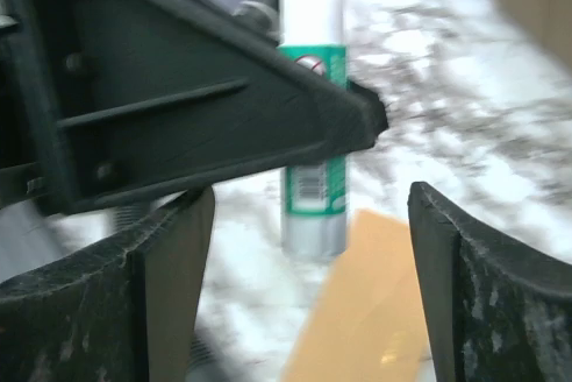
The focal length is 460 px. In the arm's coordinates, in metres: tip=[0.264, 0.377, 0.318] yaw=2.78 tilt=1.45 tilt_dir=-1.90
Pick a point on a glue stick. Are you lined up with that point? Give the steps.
Glue stick: pixel (312, 14)
Spot straight below the gripper: (312, 193)
Gap right in the picture ~ 0.015 m
Gap up in the picture ~ 0.026 m
Picture right, in the arm's axes = (cos(yaw), sin(yaw)) = (cos(2.78), sin(2.78)) = (-0.935, 0.354)
Picture up, in the arm's axes = (-sin(yaw), cos(yaw)) = (-0.354, -0.935)
Move = gap right * picture right + gap up * picture up = 0.015 * (-0.935, 0.354) + 0.026 * (-0.354, -0.935) = (-0.023, -0.019) m
Goal = tip + move = (0.264, 0.377) + (-0.023, -0.019) = (0.241, 0.358) m
Length of the move = sqrt((-0.023)**2 + (-0.019)**2) = 0.030 m
Lined up (within 0.02 m)? 0.030 >= 0.02, so no
